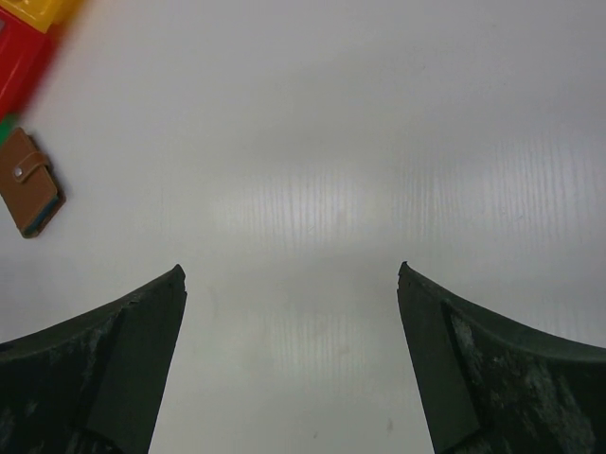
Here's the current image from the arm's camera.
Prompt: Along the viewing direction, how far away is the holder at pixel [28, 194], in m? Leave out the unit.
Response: 0.407

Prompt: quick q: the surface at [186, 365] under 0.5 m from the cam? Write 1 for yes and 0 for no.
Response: 1

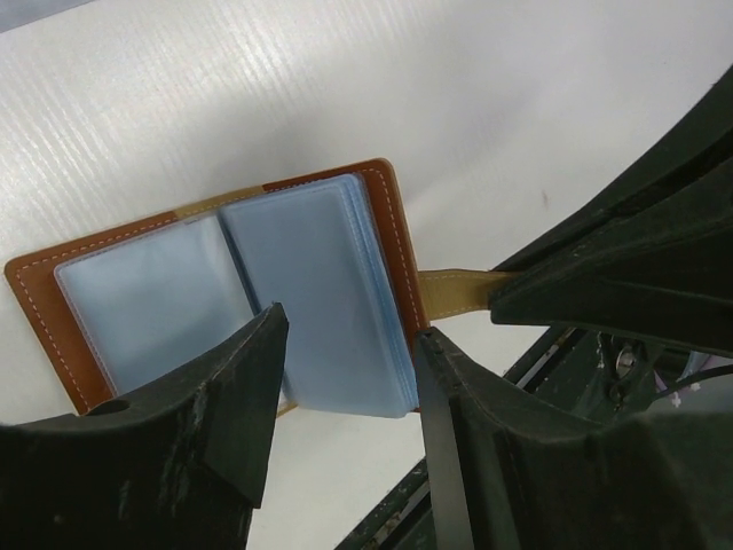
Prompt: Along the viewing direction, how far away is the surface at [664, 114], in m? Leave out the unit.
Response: 0.380

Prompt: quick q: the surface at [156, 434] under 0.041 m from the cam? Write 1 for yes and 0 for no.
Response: 0

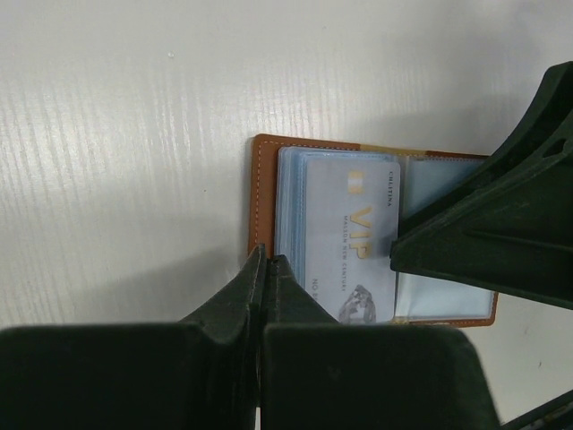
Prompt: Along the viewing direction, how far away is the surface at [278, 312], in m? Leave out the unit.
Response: 0.085

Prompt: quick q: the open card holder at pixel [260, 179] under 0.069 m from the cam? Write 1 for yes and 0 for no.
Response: 0

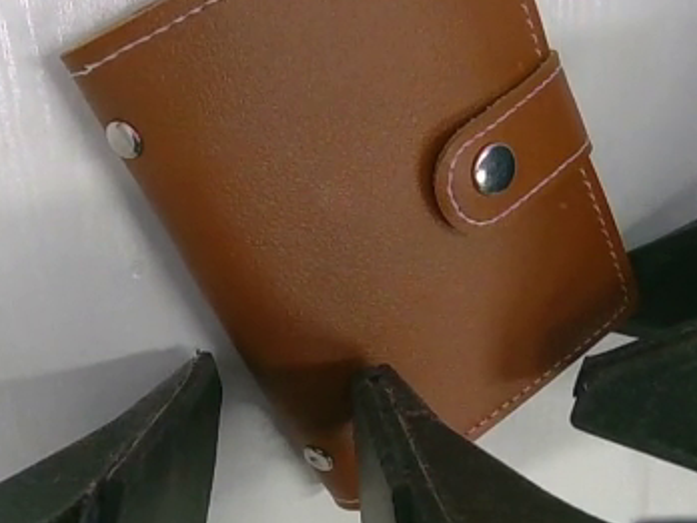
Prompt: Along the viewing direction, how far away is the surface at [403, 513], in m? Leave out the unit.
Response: 0.080

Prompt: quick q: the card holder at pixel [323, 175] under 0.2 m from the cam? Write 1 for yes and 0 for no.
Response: 1

